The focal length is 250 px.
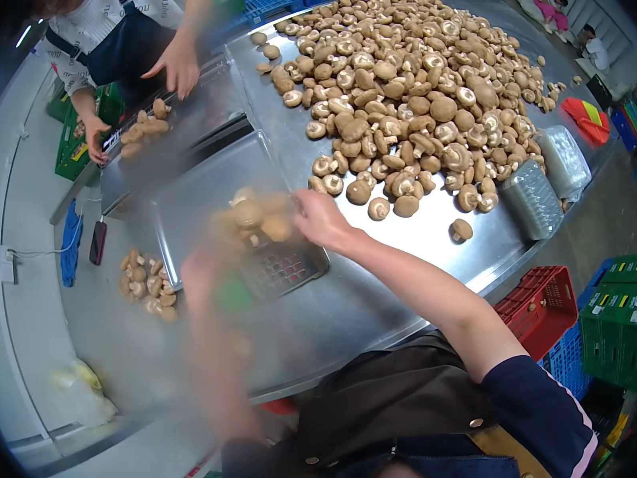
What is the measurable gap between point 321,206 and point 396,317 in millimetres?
326

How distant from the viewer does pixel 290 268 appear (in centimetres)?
51.1

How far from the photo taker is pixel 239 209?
0.39 meters

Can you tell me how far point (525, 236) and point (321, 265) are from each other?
542 mm

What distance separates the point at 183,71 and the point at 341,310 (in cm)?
62.6

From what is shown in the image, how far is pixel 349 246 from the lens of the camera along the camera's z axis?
348 millimetres

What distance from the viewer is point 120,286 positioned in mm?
556

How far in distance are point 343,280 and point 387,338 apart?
170 millimetres

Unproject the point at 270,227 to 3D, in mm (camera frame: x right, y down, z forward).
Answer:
(-81, -19, 411)

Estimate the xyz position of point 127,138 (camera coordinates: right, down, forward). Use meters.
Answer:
(-0.474, -0.245, 0.430)

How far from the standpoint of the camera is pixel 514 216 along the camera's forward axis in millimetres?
486

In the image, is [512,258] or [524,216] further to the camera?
[512,258]

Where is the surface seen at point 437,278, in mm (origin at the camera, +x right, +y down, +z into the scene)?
(166, 55, 310)

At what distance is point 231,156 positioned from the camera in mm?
504

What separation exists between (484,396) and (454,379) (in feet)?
0.24

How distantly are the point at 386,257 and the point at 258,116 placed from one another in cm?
54.0

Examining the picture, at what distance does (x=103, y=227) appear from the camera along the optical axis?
0.64 meters

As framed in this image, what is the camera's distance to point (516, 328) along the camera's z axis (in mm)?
1145

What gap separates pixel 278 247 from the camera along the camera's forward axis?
49.2 centimetres
